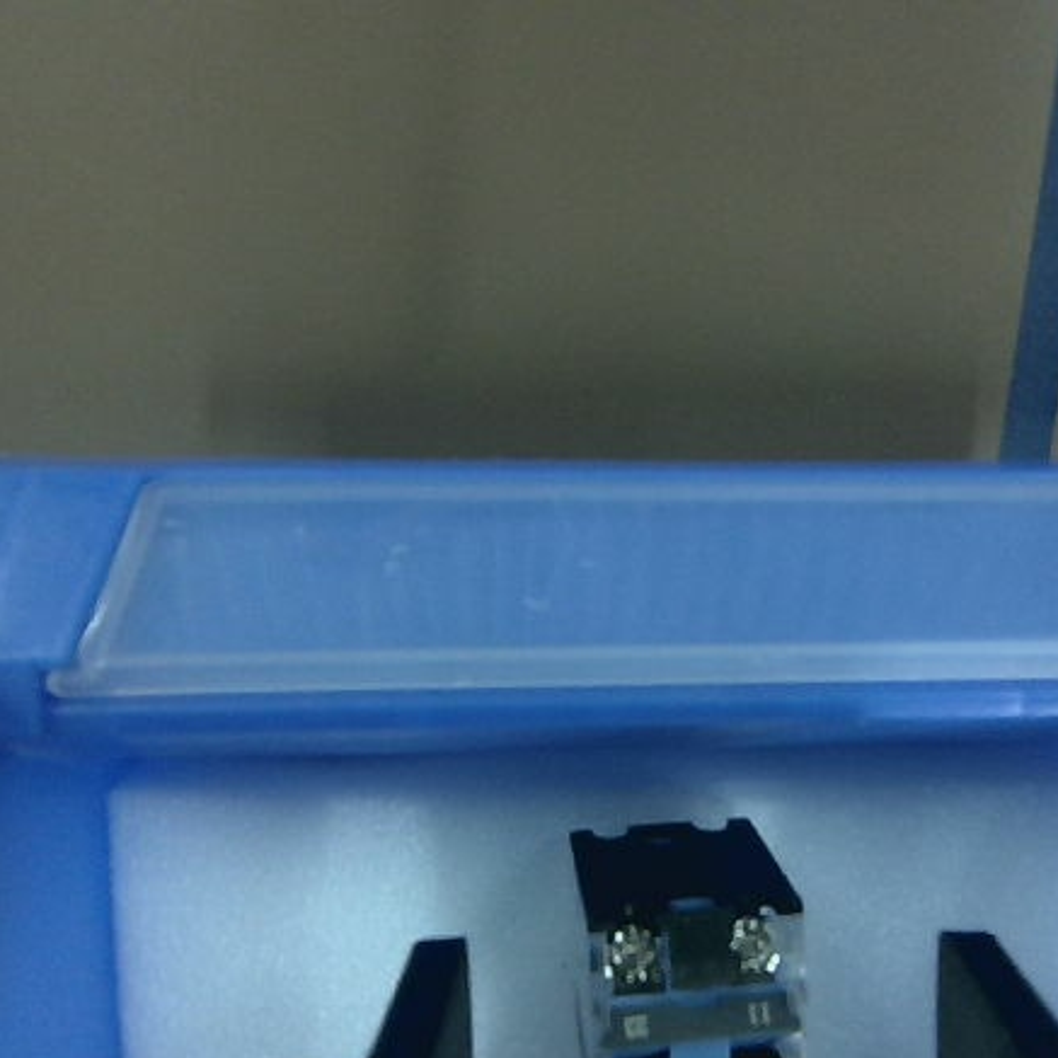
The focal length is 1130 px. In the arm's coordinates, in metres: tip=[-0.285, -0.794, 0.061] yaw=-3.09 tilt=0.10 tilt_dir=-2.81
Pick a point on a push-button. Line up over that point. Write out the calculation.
Push-button: at (686, 969)
Spot straight below the gripper: (700, 986)
Error right in the picture ≈ -0.003 m
Error up in the picture ≈ 0.005 m
Picture right, in the arm's axes = (cos(yaw), sin(yaw)) = (cos(-3.09), sin(-3.09)) = (-0.999, -0.052)
Picture up, in the arm's axes = (-sin(yaw), cos(yaw)) = (0.052, -0.999)
Move = error right · picture right + error up · picture up = -0.003 · (-0.999, -0.052) + 0.005 · (0.052, -0.999) = (0.003, -0.005) m
New position = tip + move = (-0.285, -0.794) + (0.003, -0.005) = (-0.282, -0.799) m
Length of the move = √(0.003² + (-0.005)²) = 0.006 m
Lined up before the move (within 0.02 m)? 0.006 < 0.02, so yes
